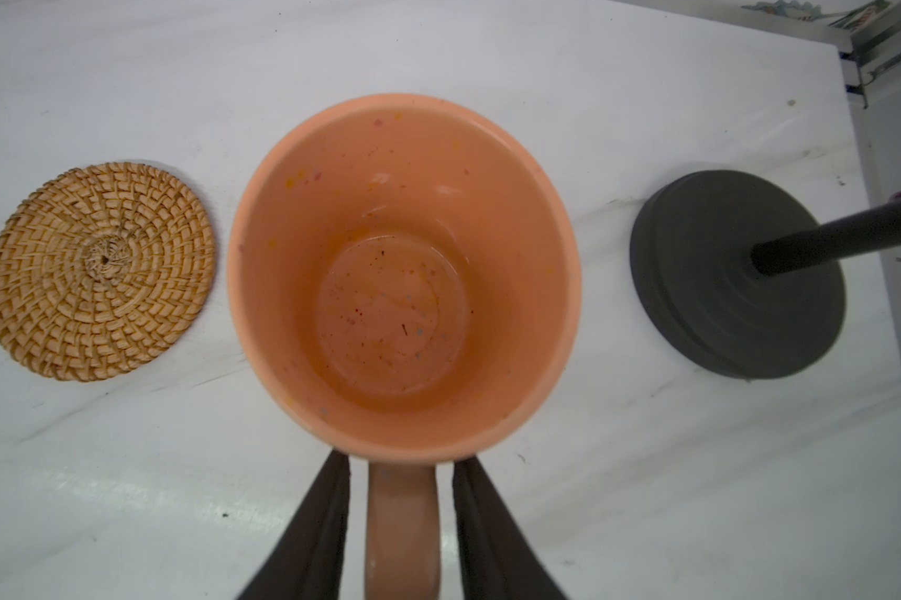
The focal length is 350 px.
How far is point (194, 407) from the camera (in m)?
0.170
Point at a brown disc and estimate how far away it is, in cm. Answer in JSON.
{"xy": [102, 263], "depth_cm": 17.9}
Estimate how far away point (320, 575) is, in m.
0.065
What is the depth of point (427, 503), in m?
0.084
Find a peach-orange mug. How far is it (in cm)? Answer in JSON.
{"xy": [402, 271], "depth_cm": 17.1}
